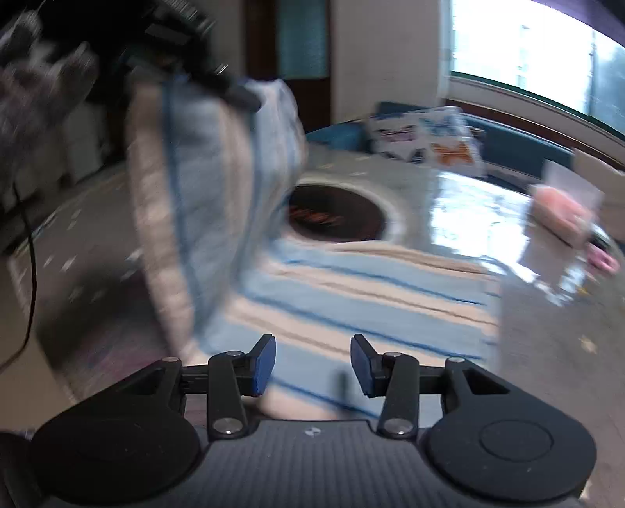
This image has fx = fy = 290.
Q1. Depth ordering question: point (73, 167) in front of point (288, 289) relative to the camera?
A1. nope

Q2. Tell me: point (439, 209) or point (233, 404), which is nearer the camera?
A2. point (233, 404)

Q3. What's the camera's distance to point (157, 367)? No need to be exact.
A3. 8 cm

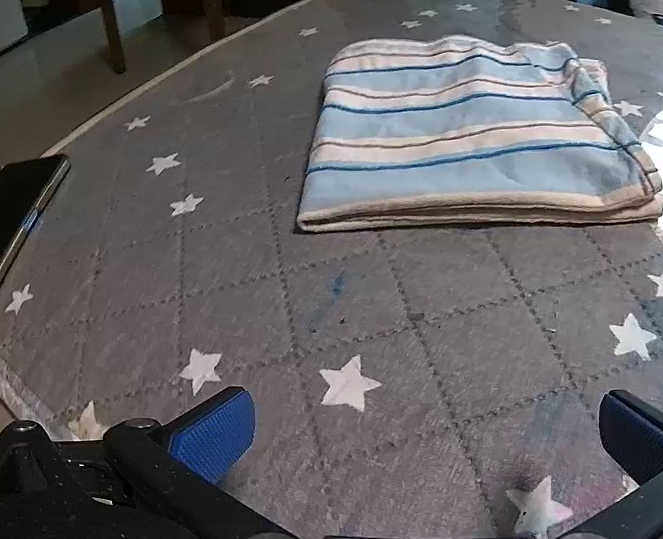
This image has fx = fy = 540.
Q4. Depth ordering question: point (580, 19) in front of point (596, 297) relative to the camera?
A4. nope

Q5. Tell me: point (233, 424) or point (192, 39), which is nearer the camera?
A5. point (233, 424)

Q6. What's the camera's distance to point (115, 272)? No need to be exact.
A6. 29 cm

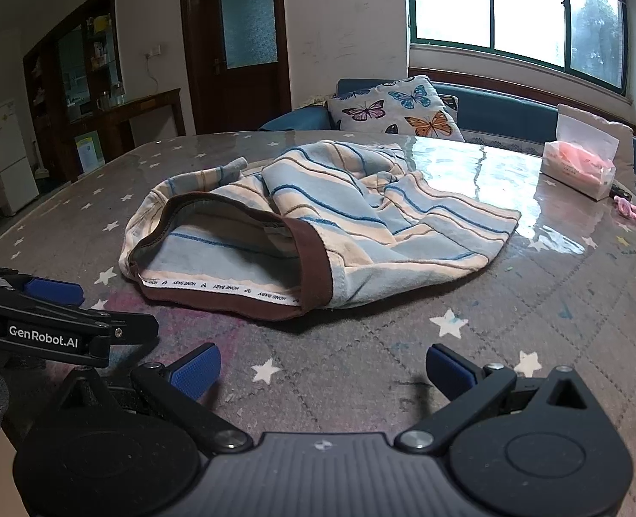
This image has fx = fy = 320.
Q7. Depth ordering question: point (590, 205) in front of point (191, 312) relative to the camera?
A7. nope

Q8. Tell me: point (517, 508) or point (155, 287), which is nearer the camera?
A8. point (517, 508)

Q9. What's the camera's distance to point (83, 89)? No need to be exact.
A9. 321 cm

